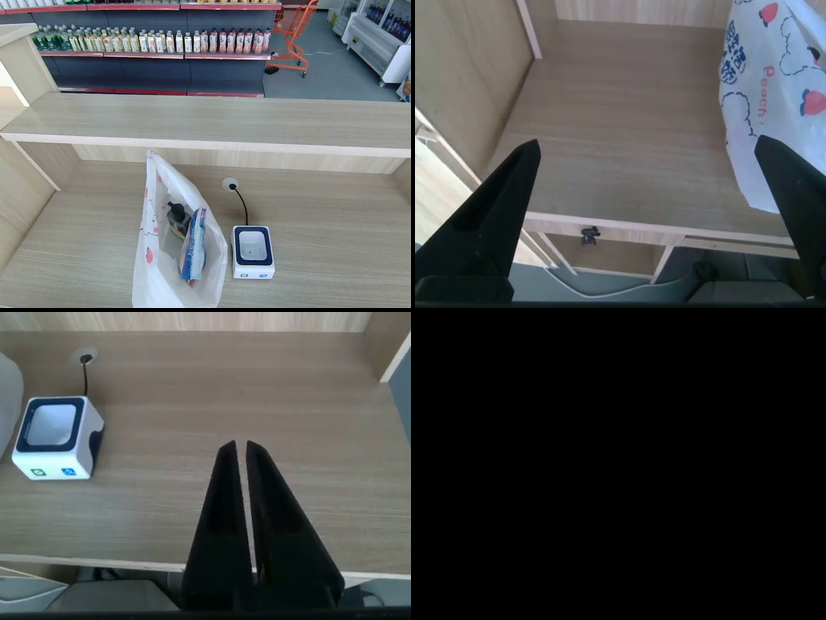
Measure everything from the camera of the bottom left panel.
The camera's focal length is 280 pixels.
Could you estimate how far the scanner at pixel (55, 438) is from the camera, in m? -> I'd say 0.406 meters.
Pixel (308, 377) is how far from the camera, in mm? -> It's 523 millimeters away.
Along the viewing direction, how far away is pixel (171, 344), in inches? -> Close to 23.3 inches.
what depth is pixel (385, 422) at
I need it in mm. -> 462 millimeters.
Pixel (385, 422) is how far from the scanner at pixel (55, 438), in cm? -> Best guess: 52.4 centimeters.
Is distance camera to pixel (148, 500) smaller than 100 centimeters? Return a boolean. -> True
